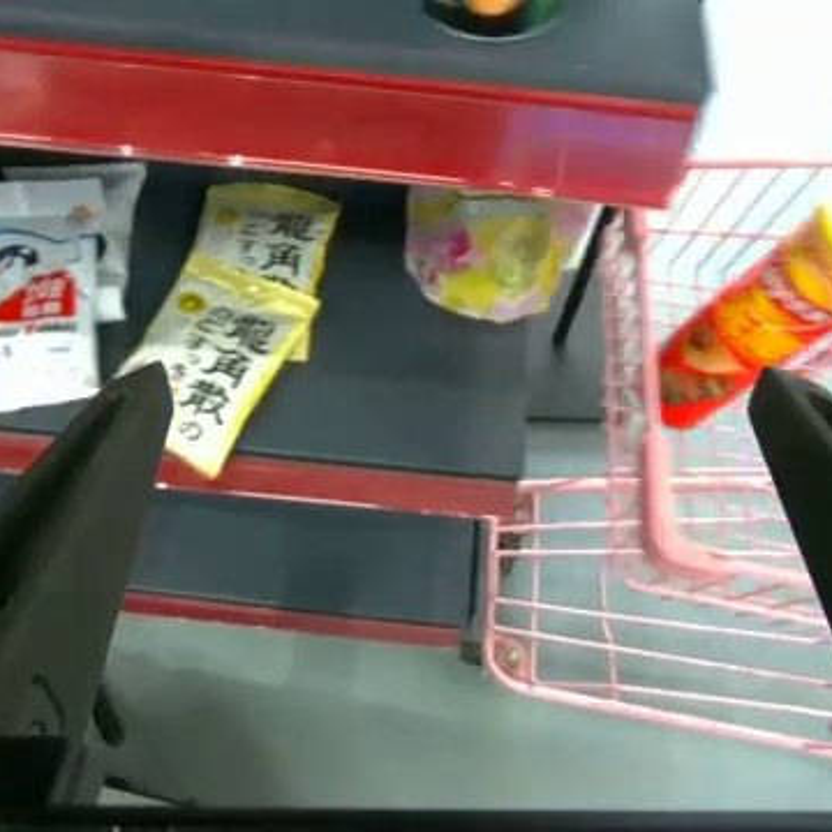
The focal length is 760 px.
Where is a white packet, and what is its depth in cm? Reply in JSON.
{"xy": [24, 223], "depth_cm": 68.0}
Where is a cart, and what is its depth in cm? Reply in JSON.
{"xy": [657, 625], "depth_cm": 110.0}
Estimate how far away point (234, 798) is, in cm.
99.6
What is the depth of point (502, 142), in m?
0.287
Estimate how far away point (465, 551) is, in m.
1.013
